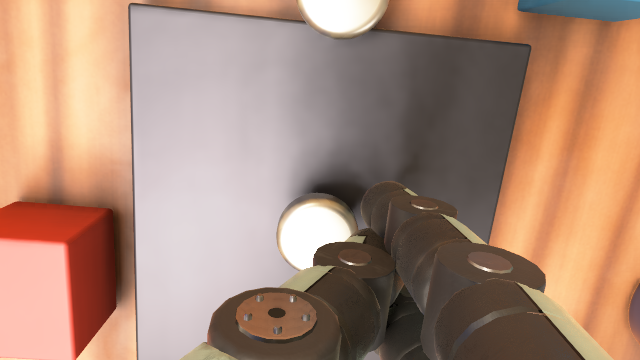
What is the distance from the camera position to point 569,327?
0.070m

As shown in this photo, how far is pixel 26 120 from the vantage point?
205mm

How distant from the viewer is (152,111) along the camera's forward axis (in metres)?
0.191

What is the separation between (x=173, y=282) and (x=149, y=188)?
0.167 ft

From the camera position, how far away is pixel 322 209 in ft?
0.570

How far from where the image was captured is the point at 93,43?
0.643 ft

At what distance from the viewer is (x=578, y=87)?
0.683 feet

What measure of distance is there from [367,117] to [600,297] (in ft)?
0.579

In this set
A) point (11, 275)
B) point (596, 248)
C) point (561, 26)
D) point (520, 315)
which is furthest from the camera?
point (596, 248)

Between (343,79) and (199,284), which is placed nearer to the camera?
(343,79)

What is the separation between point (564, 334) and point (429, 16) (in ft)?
0.545

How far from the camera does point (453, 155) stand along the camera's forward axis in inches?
7.88

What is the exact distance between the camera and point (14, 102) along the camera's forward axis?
0.202 m

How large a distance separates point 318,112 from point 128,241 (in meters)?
0.124

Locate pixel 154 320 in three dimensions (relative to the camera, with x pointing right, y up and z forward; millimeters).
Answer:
(-87, -74, 219)

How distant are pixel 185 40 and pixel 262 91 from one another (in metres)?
0.040

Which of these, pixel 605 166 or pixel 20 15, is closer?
pixel 20 15

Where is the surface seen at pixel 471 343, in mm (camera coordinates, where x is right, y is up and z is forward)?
(26, -28, 71)

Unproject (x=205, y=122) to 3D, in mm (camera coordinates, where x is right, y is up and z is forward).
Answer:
(-53, 27, 193)

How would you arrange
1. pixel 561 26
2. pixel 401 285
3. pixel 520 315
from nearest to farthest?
pixel 520 315
pixel 401 285
pixel 561 26

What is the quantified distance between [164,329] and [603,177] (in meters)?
0.246

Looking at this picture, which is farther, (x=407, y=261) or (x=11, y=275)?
(x=11, y=275)

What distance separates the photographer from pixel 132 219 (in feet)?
0.722
